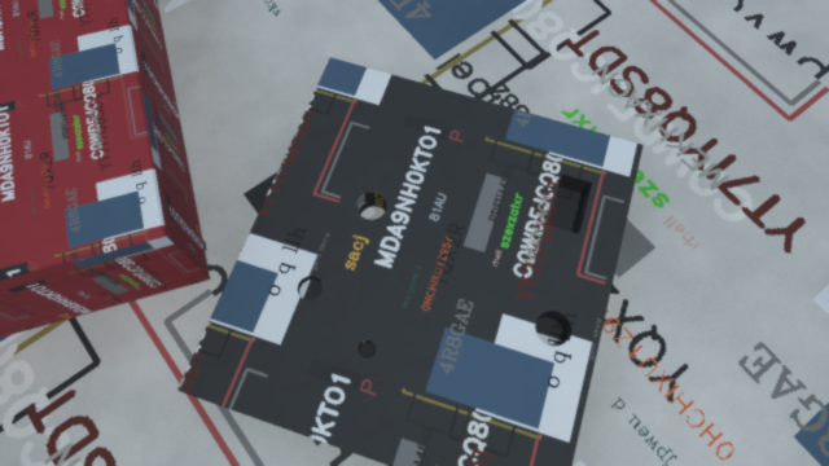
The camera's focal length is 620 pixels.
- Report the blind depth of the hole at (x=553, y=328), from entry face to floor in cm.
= 1.1
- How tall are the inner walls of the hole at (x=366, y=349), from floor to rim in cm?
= 0.5
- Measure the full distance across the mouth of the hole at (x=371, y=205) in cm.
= 1.2
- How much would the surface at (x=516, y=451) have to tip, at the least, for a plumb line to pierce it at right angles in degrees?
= 0
